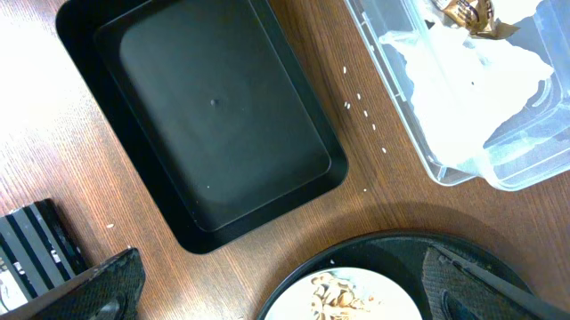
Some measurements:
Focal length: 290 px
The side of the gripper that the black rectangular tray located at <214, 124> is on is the left.
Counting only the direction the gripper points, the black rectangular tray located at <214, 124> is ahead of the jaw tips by 23 centimetres.
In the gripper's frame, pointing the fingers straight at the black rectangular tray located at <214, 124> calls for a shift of 8 centimetres to the left and 3 centimetres down.
